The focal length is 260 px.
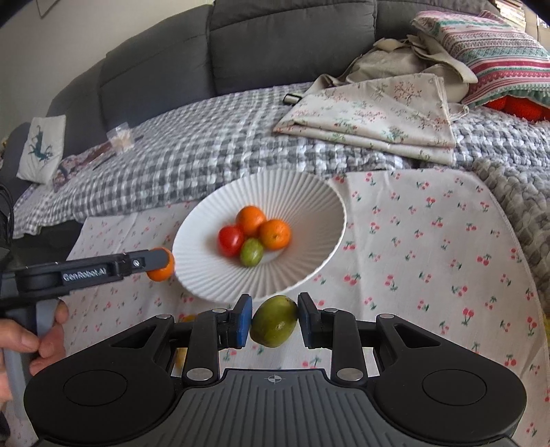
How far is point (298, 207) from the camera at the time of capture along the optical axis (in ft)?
1.095

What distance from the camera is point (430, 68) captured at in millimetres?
359

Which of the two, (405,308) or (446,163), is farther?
(446,163)

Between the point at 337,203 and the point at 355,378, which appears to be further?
the point at 337,203

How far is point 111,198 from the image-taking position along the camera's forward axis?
482 mm

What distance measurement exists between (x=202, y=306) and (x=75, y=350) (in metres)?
0.238

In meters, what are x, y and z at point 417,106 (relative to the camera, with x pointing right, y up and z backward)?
(0.266, 0.246, -0.381)

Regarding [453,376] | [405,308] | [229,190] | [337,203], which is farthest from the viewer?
[229,190]

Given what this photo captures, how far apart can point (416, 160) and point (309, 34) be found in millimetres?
580

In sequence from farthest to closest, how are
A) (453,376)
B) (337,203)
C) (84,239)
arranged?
(84,239) → (337,203) → (453,376)

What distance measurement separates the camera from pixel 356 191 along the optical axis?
338 millimetres

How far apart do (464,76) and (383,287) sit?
42.9cm

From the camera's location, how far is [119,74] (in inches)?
31.77

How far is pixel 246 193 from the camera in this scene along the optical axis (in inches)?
14.67

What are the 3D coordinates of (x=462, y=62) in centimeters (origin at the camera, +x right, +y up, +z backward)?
(37.1, 34.9, -31.5)

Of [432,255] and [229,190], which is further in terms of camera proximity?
[229,190]

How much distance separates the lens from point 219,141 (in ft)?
1.500

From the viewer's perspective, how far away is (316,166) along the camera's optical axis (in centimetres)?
37.7

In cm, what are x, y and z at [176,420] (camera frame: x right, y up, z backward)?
(-2.1, -3.8, -4.0)

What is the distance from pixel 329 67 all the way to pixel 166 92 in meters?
0.606

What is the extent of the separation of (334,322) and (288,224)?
9.79 inches

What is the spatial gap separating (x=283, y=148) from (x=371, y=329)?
36.6 cm

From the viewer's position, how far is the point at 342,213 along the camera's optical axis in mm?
278
